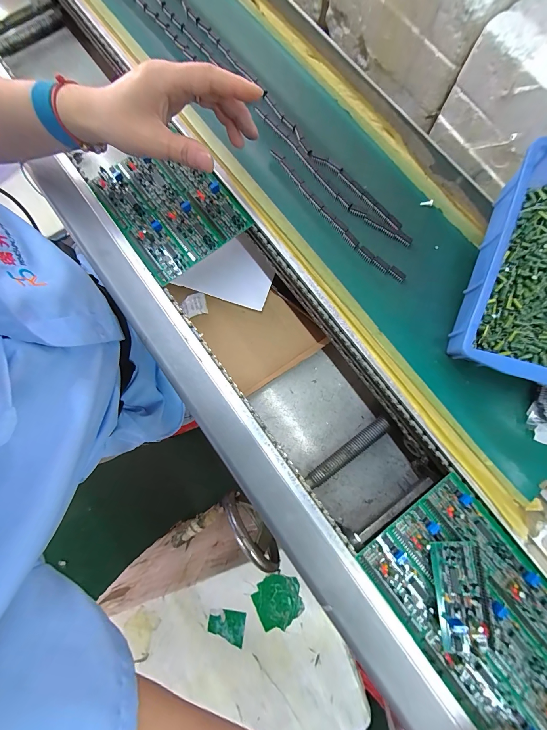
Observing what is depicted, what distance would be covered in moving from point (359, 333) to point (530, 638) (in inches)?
12.26

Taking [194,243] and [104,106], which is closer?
[104,106]

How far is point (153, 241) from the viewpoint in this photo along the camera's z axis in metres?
0.33

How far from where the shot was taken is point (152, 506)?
2.901 feet

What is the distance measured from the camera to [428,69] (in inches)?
15.08

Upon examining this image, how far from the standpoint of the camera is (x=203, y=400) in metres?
0.29

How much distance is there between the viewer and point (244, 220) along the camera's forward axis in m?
0.33

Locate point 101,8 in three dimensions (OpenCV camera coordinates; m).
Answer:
(-0.228, -0.473, 0.382)

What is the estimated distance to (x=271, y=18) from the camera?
0.39 meters

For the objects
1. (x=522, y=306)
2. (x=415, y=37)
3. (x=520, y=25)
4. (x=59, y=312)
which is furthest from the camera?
(x=415, y=37)

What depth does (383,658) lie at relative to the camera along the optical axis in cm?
24.1

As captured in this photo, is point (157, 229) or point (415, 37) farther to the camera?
point (415, 37)

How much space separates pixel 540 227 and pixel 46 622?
509 millimetres

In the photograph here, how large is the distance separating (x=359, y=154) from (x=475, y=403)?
32.2 cm

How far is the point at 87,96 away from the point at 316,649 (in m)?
0.76

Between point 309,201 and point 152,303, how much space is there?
0.691 feet

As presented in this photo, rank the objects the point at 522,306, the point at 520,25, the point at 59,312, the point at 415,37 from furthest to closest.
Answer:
the point at 415,37 > the point at 520,25 > the point at 522,306 > the point at 59,312

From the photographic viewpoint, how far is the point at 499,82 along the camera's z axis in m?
0.33

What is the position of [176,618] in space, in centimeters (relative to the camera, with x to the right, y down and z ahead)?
(-16.0, 42.0, 47.6)

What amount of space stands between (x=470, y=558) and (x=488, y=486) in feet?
0.21

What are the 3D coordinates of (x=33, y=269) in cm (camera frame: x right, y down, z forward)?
(-20.4, -8.1, 24.4)

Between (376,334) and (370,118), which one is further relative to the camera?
(370,118)

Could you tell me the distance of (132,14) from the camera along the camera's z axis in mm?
391
